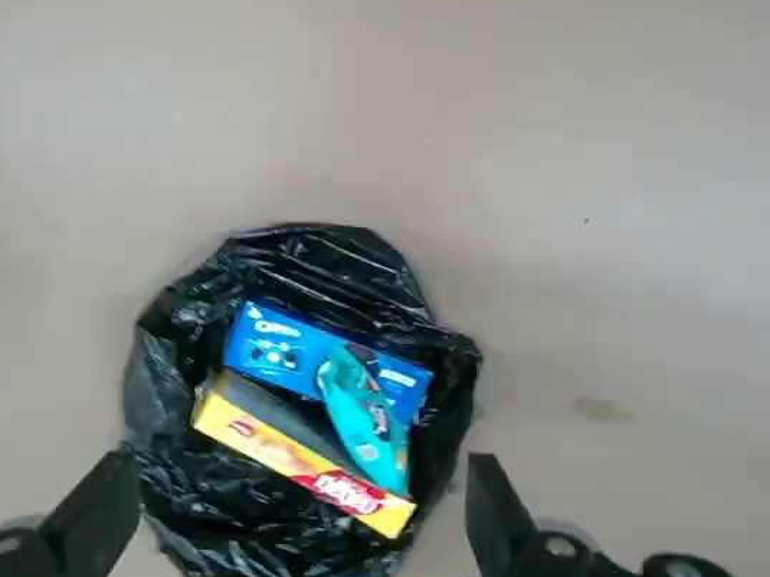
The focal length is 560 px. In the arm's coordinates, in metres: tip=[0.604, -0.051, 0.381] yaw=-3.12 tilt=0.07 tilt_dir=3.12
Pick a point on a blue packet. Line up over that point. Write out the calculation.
Blue packet: at (282, 348)
Where the gripper would land: (306, 288)
Error right in the image ~ -0.021 m
Error up in the image ~ -0.051 m
Image right, in the arm's axes = (cos(yaw), sin(yaw)) = (cos(-3.12), sin(-3.12)) = (-1.000, -0.022)
Image up, in the arm's axes = (-sin(yaw), cos(yaw)) = (0.022, -1.000)
Move = error right * image right + error up * image up = -0.021 * (-1.000, -0.022) + (-0.051) * (0.022, -1.000) = (0.020, 0.051) m
New position = tip + move = (0.604, -0.051) + (0.020, 0.051) = (0.624, 0.000) m
Length of the move = sqrt(0.020**2 + 0.051**2) = 0.055 m
Lined up before moving (within 0.02 m)? 0.055 >= 0.02, so no
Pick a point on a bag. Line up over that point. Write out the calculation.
Bag: at (182, 360)
Where the gripper would land: (306, 288)
Error right in the image ~ -0.110 m
Error up in the image ~ -0.062 m
Image right, in the arm's axes = (cos(yaw), sin(yaw)) = (cos(-3.12), sin(-3.12)) = (-1.000, -0.022)
Image up, in the arm's axes = (-sin(yaw), cos(yaw)) = (0.022, -1.000)
Move = error right * image right + error up * image up = -0.110 * (-1.000, -0.022) + (-0.062) * (0.022, -1.000) = (0.109, 0.064) m
New position = tip + move = (0.604, -0.051) + (0.109, 0.064) = (0.713, 0.013) m
Length of the move = sqrt(0.109**2 + 0.064**2) = 0.126 m
Lined up before moving (within 0.02 m)? 0.126 >= 0.02, so no
